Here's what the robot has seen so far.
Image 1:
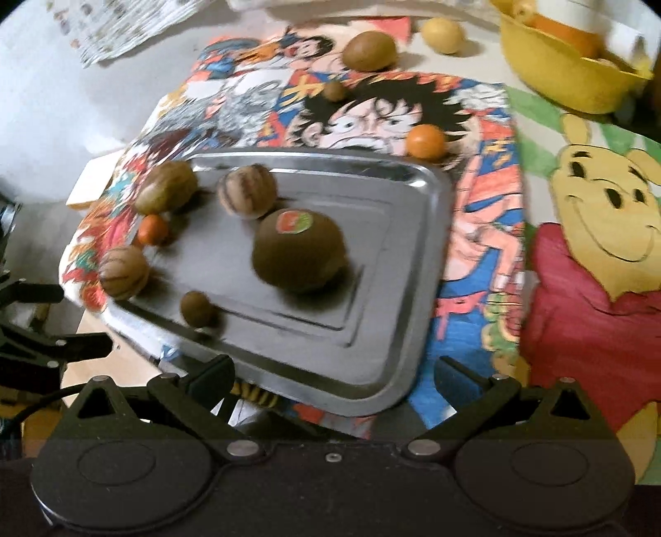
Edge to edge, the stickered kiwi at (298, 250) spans 65 millimetres.
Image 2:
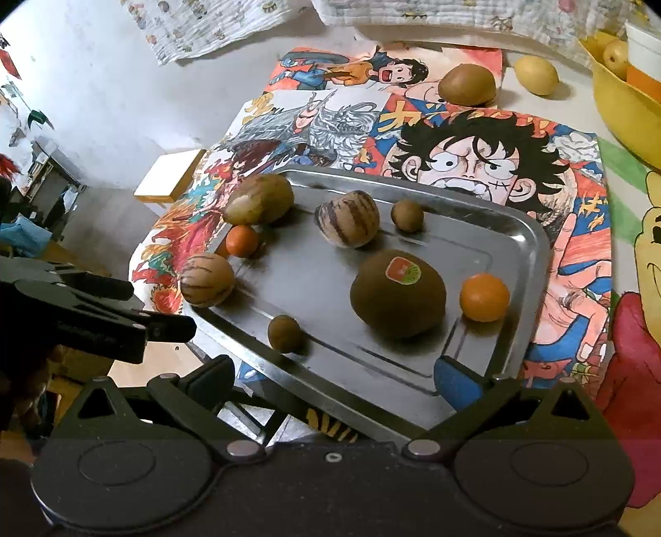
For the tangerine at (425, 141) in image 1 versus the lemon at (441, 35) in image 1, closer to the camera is the tangerine.
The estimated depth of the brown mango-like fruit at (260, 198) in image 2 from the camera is 280 millimetres.
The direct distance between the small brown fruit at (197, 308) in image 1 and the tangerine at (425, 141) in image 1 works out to 225 millimetres.
